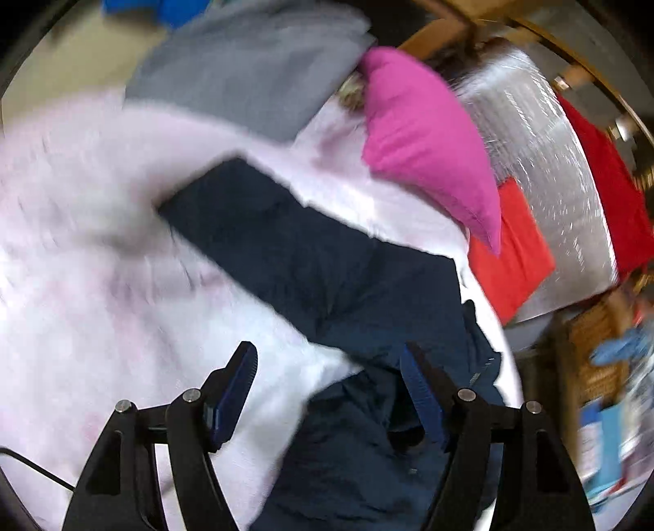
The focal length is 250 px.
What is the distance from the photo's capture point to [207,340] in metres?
0.151

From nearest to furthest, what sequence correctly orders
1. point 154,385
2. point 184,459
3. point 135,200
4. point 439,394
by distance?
point 184,459
point 439,394
point 154,385
point 135,200

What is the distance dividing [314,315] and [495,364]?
37.2 cm

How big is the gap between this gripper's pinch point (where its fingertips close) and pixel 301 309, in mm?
50

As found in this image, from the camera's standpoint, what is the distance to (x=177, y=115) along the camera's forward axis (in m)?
0.201

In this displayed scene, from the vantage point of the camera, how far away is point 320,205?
0.294 m

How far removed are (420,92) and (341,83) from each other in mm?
130

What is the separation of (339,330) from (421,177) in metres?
0.226

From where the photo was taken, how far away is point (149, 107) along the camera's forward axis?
178 mm

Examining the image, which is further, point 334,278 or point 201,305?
point 334,278

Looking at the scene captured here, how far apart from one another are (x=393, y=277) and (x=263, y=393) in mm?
139

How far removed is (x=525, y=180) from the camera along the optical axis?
611 mm

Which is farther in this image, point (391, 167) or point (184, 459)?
point (391, 167)

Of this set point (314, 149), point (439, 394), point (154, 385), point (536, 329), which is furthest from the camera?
point (536, 329)

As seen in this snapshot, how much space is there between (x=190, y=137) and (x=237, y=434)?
10.96 inches

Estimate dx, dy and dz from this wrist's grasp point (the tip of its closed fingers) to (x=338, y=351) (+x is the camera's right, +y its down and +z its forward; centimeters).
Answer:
(1.1, 2.8, 8.6)

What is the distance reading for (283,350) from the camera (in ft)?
0.604

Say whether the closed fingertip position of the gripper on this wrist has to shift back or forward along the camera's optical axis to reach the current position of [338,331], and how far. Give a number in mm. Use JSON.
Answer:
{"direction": "forward", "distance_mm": 41}

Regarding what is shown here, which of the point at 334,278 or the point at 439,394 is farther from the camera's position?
the point at 334,278

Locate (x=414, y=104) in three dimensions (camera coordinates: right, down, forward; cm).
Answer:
(11.4, -22.7, 25.0)

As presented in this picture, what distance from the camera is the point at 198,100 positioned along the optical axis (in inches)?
8.18

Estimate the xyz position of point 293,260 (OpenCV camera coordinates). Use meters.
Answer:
(-0.025, -0.015, 0.189)

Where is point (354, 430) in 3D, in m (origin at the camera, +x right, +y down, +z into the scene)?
(0.023, 0.124, 0.178)

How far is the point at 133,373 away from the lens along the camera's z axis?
0.365ft

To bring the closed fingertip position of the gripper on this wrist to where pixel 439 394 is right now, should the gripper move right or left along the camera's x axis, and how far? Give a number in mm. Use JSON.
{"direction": "right", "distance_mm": 39}

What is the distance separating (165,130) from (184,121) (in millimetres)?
29

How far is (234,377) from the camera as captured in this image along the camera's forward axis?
0.081 m
